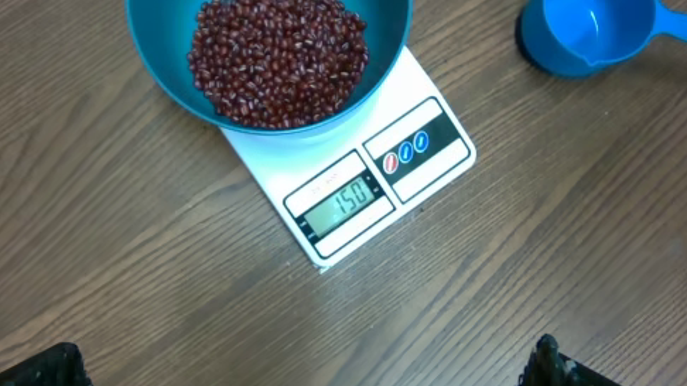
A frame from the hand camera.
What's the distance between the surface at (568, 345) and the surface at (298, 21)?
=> Looks like 13 inches.
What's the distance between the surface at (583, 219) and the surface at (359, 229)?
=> Looks like 7 inches.
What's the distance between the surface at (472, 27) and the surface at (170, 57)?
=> Looks like 10 inches.
